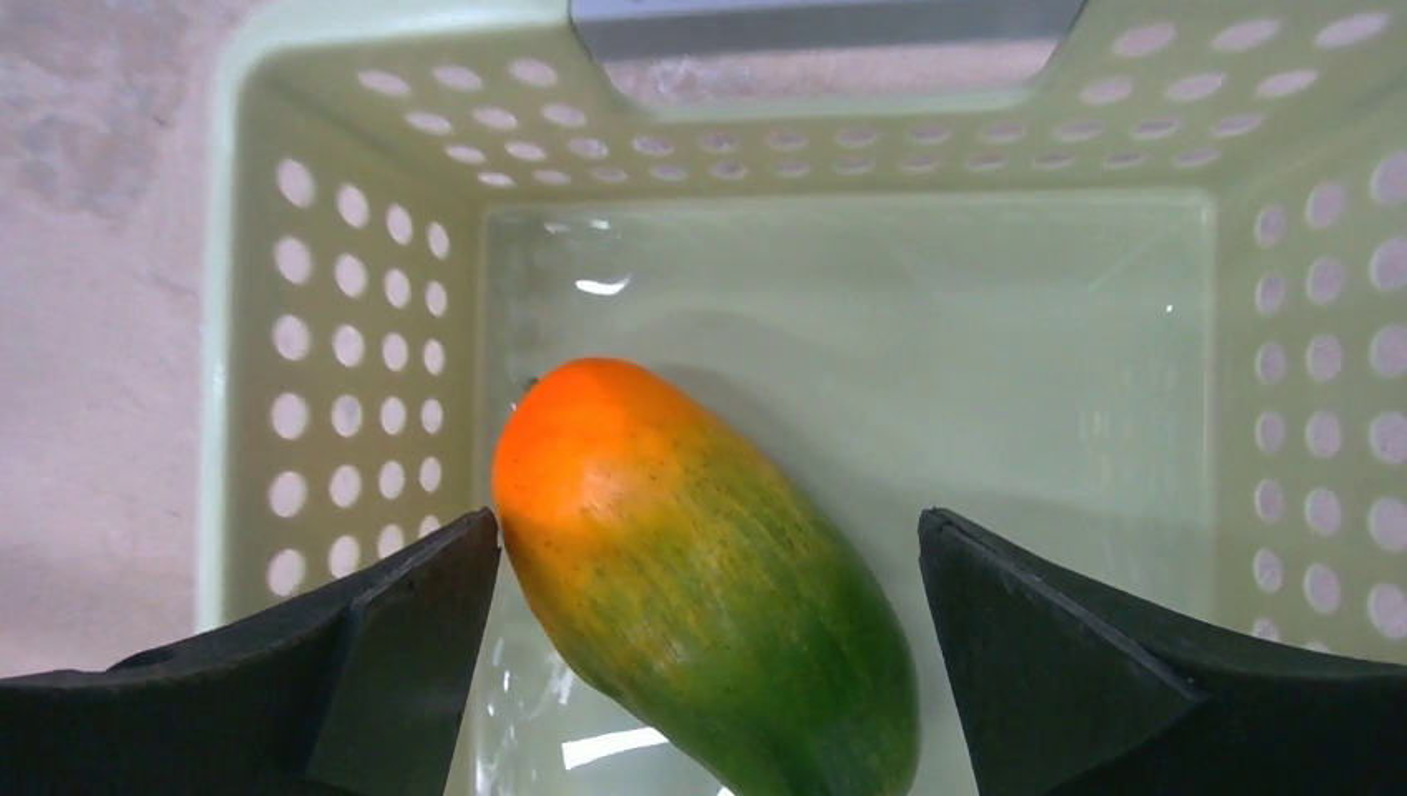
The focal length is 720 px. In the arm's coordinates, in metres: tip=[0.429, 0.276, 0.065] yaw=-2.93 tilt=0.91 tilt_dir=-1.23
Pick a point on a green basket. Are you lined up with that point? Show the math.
Green basket: at (1027, 299)
Spot straight below the gripper: (707, 535)
Gap right in the image ≈ 0.074 m
Gap up in the image ≈ 0.056 m
Image right, in the arm's axes = (cos(yaw), sin(yaw)) = (cos(-2.93), sin(-2.93)) = (-0.978, -0.210)
Image up, in the arm's axes = (-sin(yaw), cos(yaw)) = (0.210, -0.978)
Move = gap right × image right + gap up × image up = 0.074 × (-0.978, -0.210) + 0.056 × (0.210, -0.978) = (-0.061, -0.070) m
New position = tip + move = (0.429, 0.276) + (-0.061, -0.070) = (0.368, 0.206) m
Distance to move = √((-0.061)² + (-0.070)²) = 0.093 m
Lined up (within 0.02 m)? 0.093 ≥ 0.02, so no
